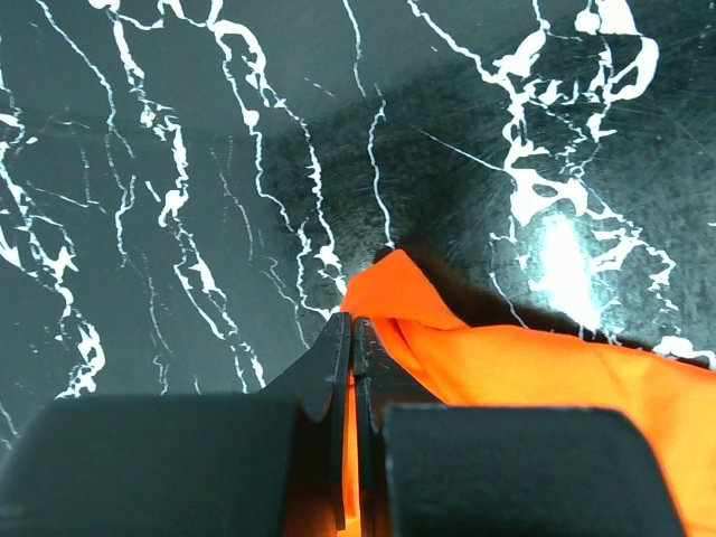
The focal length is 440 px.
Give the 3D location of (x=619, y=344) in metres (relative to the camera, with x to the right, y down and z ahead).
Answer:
(0.104, 0.029, 0.174)

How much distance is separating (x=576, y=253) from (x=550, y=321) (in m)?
0.030

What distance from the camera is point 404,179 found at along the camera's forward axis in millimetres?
180

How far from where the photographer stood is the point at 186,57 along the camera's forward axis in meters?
0.191

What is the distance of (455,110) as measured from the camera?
16.9 cm

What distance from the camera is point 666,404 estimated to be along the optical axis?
0.550 ft

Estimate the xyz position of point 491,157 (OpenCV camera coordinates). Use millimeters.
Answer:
(52, -45, 170)

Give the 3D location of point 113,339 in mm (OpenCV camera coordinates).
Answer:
(-136, 37, 239)

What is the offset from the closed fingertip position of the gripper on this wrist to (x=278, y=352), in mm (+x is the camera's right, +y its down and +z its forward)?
(-38, 20, 65)

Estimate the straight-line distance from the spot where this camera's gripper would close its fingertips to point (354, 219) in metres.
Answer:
0.058

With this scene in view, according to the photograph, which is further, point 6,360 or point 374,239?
point 6,360

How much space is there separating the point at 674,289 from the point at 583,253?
0.117ft

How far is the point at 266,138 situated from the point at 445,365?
0.125 metres

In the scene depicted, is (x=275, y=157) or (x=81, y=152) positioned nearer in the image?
(x=275, y=157)

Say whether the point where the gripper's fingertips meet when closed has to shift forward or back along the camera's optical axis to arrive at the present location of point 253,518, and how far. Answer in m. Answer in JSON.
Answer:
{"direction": "back", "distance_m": 0.101}

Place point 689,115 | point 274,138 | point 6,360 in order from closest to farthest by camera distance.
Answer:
point 689,115 → point 274,138 → point 6,360

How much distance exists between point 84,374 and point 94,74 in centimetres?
16.3

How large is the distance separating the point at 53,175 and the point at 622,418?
0.268m

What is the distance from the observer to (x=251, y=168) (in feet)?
0.642

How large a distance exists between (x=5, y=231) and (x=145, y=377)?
11.4cm

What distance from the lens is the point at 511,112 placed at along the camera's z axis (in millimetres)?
164

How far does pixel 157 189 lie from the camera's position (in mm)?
210

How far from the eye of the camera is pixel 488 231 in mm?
176

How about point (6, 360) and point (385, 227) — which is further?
point (6, 360)

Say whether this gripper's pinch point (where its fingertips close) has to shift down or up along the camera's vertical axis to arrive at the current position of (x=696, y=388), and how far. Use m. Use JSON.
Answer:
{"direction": "down", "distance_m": 0.025}

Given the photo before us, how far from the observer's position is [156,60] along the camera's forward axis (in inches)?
7.68

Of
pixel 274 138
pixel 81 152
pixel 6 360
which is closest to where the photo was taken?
pixel 274 138
